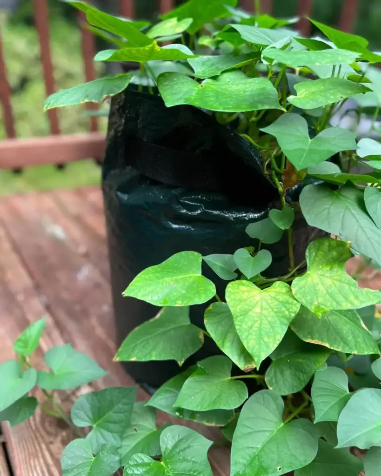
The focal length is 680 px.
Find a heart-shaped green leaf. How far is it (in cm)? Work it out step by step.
Position in the image: (219, 92)
Opposite edges: (158, 88), (277, 97)
Size in the image = √((277 - 158)² + (97 - 88)²) = 119 px
Actual size ≈ 14.2 cm
Distance from the camera = focal length × actual size / size in the image = 680 × 14.2 / 119 = 81.1 cm
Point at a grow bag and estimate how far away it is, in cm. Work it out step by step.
Position in the image: (178, 204)
Opposite edges: (171, 376), (181, 107)
Size in the image = √((181 - 171)² + (376 - 107)²) = 269 px
Actual size ≈ 37.8 cm
Distance from the camera = focal length × actual size / size in the image = 680 × 37.8 / 269 = 95.6 cm
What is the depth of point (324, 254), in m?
0.85
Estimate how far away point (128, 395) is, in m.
0.94
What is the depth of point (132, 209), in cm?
98.9
